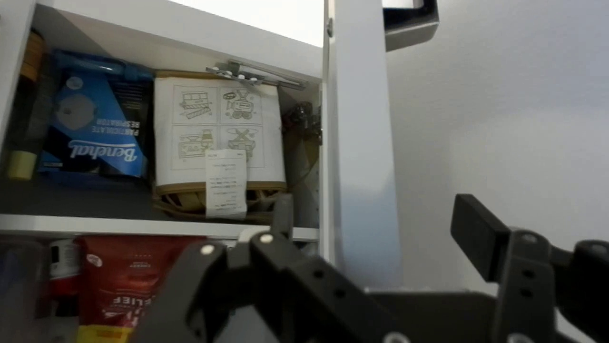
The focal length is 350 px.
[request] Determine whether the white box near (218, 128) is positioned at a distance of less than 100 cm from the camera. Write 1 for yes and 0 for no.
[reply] 1
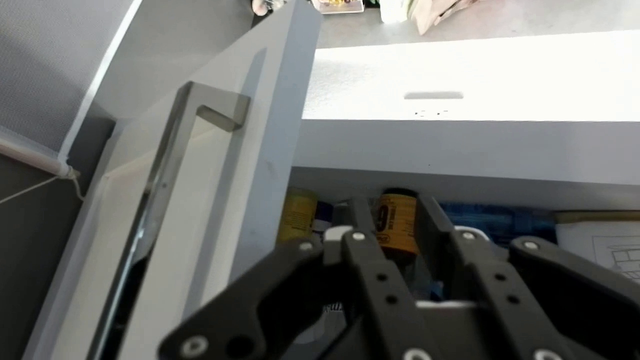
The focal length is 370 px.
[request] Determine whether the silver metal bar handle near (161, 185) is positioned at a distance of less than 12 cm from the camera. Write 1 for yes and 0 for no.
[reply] 0
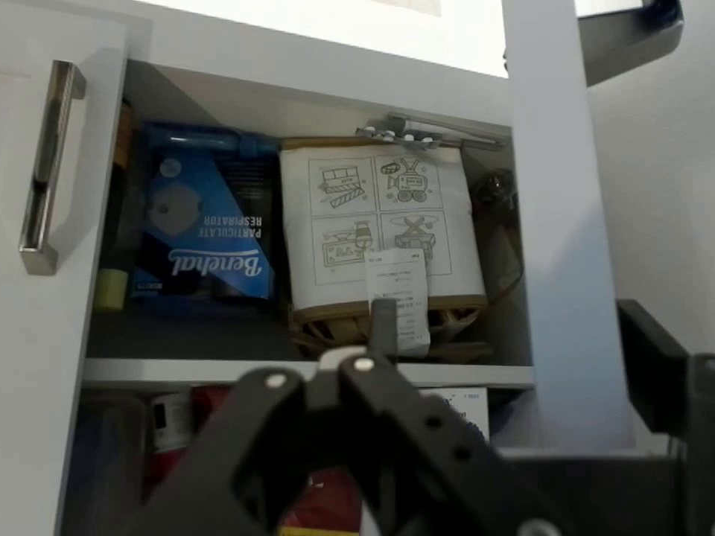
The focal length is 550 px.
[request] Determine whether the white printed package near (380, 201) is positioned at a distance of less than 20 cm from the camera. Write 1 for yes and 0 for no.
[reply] 0
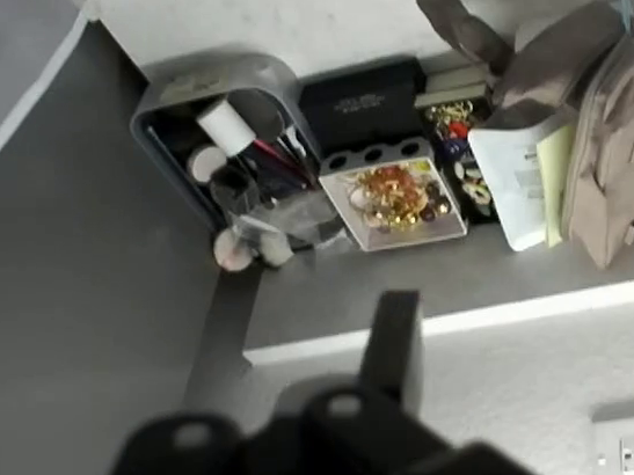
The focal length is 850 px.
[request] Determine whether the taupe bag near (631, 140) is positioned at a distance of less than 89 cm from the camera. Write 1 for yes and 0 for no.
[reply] 1
